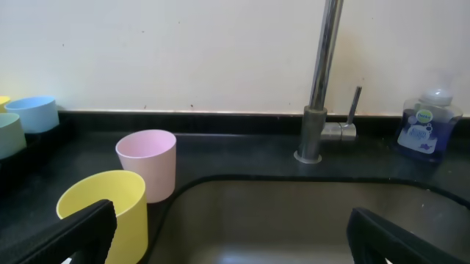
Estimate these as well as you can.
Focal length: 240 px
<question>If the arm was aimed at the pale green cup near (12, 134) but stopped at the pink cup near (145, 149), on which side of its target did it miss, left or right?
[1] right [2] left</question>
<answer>1</answer>
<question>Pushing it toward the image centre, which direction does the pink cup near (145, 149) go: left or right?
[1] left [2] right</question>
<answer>2</answer>
